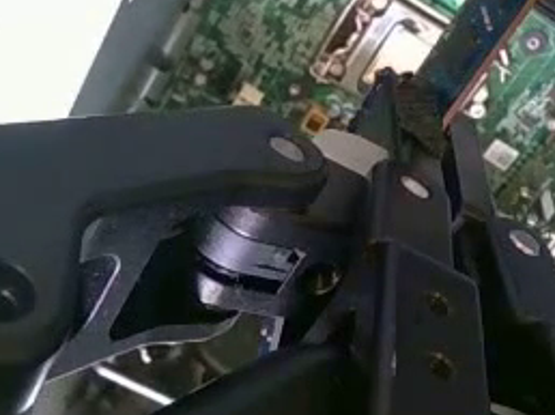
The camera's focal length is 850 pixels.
Which of the spot at pixel column 246, row 130 and the spot at pixel column 115, row 181 is at the front, depth-wise?
the spot at pixel column 115, row 181
Judge whether the spot at pixel column 407, row 411 lies more than 0.044 metres away from the camera.
yep
From where the camera is, is the spot at pixel column 293, row 50 the more distant one compared to the spot at pixel column 463, row 89?
yep
Tell me the distance from the viewpoint to the spot at pixel column 497, row 166.
roughly 0.382 metres
